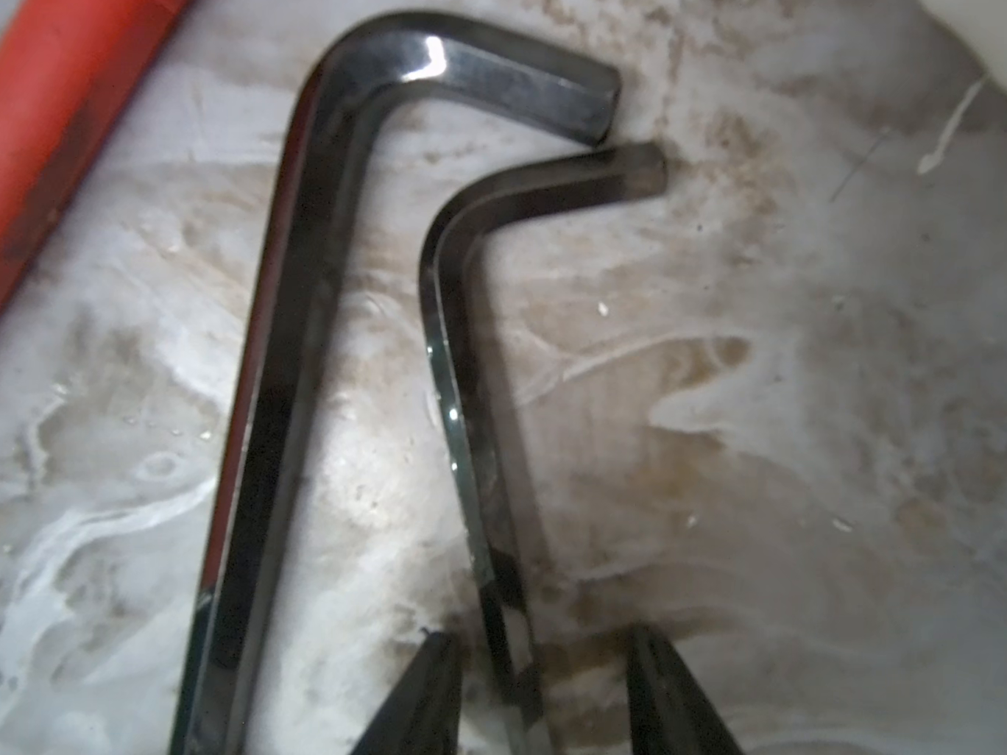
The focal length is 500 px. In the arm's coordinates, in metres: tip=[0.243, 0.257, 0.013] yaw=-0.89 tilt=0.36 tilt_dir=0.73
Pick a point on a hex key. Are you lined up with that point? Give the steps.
Hex key: at (406, 56)
Spot straight below the gripper: (549, 650)
Gap right in the image ≈ -0.022 m
Gap up in the image ≈ 0.096 m
Image right, in the arm's axes = (cos(yaw), sin(yaw)) = (cos(-0.89), sin(-0.89)) = (0.629, -0.777)
Image up, in the arm's axes = (-sin(yaw), cos(yaw)) = (0.777, 0.629)
Move = gap right * image right + gap up * image up = -0.022 * (0.629, -0.777) + 0.096 * (0.777, 0.629) = (0.061, 0.077) m
Goal = tip + move = (0.243, 0.257) + (0.061, 0.077) = (0.304, 0.334) m
Distance to move = sqrt(0.061^2 + 0.077^2) = 0.098 m
Lined up (within 0.02 m)? 0.098 >= 0.02, so no
